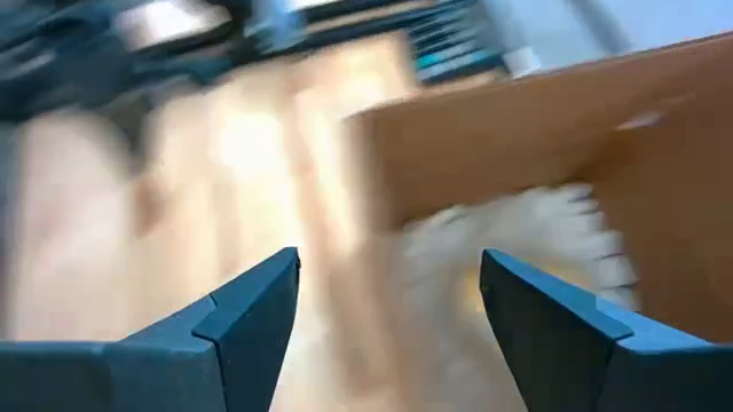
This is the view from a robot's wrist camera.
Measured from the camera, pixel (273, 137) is 49.8 cm away.
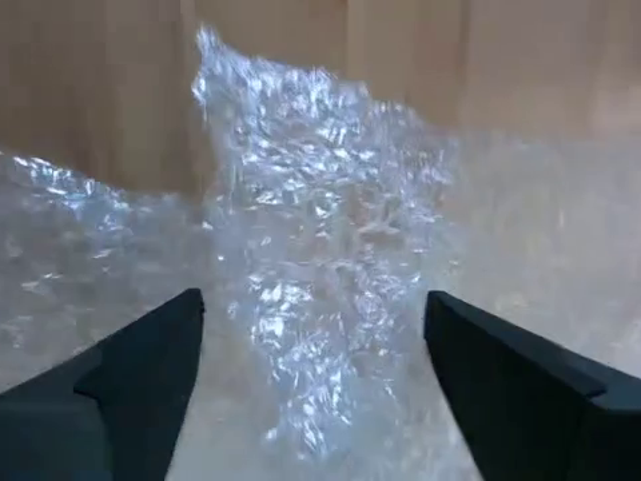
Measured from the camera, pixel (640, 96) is 22.8 cm away.
